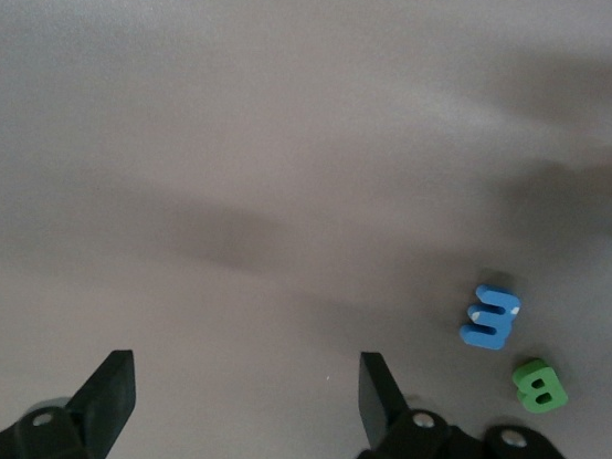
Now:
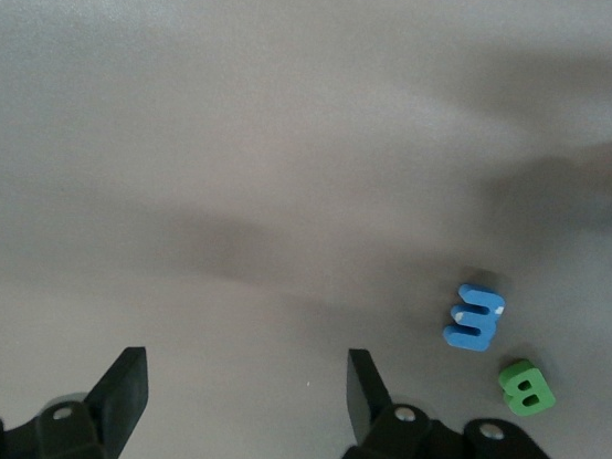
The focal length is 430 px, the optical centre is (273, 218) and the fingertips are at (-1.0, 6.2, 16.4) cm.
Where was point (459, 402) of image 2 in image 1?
[473, 399]
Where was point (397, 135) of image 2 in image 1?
[416, 139]
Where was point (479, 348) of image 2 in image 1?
[495, 347]
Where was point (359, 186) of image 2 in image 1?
[376, 185]
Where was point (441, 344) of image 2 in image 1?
[457, 342]
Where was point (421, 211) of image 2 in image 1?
[440, 213]
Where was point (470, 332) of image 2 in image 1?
[486, 331]
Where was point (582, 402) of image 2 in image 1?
[595, 401]
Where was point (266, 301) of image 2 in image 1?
[275, 293]
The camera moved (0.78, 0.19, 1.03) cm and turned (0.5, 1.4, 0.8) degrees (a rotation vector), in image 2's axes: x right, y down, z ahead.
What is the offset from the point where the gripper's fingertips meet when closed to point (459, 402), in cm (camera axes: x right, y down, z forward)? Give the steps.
Same point in image 1: (473, 399)
Lens distortion: small
Corrected for the turn = (473, 399) rotated by (-0.5, -1.4, -0.8) degrees = (464, 399)
Parallax in x = 464 - 459 = 5 px, too small to triangulate
Depth by eye ≈ 26.3 cm
Right of the camera ≈ 11.5 cm
Down from the camera ≈ 11.4 cm
Offset = (right, down, depth) - fingertips = (11.5, 11.4, 26.3) - (-1.0, 6.2, 16.4) = (12.5, 5.2, 9.9) cm
If I closed now, would that point be between the fingertips? no
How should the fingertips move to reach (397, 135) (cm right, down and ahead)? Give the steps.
Same point in image 1: (416, 139)
Lens distortion: small
Corrected for the turn = (416, 139) rotated by (-0.5, -1.4, -0.8) degrees = (403, 142)
Parallax in y = 142 - 135 = 7 px, too small to triangulate
Depth by eye ≈ 21.4 cm
Right of the camera = (x - centre x) · depth / focal length = (397 - 273) · 21.4 / 430 = 6.2 cm
Down from the camera = (y - centre y) · depth / focal length = (135 - 218) · 21.4 / 430 = -4.1 cm
Offset = (right, down, depth) - fingertips = (6.2, -4.1, 21.4) - (-1.0, 6.2, 16.4) = (7.2, -10.3, 5.0) cm
If I closed now, would that point be between the fingertips? no
